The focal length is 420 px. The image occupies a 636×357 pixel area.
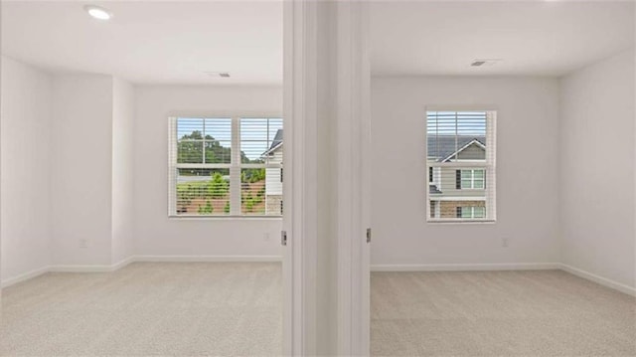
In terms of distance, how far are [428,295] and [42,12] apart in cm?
426

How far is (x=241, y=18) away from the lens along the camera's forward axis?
3490mm

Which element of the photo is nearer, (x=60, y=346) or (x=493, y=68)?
(x=60, y=346)

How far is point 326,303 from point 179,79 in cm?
462

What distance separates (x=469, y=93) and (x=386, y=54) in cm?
164

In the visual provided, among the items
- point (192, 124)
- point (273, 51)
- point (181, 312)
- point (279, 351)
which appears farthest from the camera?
point (192, 124)

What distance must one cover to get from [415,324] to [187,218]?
149 inches

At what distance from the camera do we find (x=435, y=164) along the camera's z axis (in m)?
5.53

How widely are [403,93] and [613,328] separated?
3.35 m

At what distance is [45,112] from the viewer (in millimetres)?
5246

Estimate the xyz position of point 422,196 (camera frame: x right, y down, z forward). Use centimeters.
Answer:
(136, 23, 543)

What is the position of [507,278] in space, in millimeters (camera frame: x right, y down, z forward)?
(2241, 1188, 4957)

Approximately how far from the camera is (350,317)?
1758mm

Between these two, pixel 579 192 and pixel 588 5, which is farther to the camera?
pixel 579 192

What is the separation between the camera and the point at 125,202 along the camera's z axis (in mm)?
5719

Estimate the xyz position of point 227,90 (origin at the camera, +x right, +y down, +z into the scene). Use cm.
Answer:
(-131, -126, 603)

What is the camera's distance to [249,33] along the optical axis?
12.6ft

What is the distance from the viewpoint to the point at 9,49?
4.32 meters

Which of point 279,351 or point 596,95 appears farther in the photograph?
point 596,95

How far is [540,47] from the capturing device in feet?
14.1

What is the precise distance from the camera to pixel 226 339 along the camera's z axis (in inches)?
120

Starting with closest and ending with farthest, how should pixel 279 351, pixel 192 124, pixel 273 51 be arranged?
pixel 279 351 < pixel 273 51 < pixel 192 124

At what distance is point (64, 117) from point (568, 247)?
6655mm
